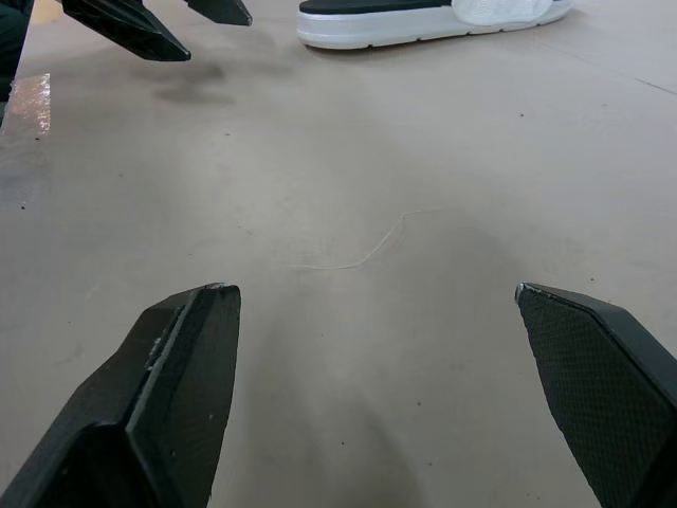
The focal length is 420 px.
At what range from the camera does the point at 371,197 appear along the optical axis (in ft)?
0.613

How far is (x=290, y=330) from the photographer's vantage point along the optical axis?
0.453 feet

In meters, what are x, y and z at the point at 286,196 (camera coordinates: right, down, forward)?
(-0.024, -0.028, 0.188)

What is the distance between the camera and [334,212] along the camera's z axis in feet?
0.591

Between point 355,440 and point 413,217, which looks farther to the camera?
point 413,217

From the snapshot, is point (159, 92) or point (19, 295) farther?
point (159, 92)

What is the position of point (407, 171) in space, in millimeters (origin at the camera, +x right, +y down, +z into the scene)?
(33, -41, 200)

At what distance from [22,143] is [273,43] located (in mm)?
194

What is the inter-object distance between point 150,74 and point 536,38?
0.999 ft

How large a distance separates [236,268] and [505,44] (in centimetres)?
29.8

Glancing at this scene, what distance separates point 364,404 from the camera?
0.389 ft

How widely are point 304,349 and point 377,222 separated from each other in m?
0.067

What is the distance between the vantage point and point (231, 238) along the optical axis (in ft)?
0.561

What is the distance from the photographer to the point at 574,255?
0.522 ft

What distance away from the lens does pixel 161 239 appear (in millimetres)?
171

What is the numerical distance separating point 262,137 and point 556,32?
0.951ft

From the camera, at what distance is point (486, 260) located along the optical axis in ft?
0.519

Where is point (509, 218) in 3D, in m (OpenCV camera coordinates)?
(0.072, -0.017, 0.175)

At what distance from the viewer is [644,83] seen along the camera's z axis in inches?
10.77

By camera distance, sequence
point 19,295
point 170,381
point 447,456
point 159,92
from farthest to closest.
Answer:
point 159,92 > point 19,295 > point 447,456 > point 170,381

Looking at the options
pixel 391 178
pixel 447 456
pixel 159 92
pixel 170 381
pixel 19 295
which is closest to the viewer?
pixel 170 381

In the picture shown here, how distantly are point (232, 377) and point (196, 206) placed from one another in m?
0.115

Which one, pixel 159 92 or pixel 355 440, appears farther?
pixel 159 92
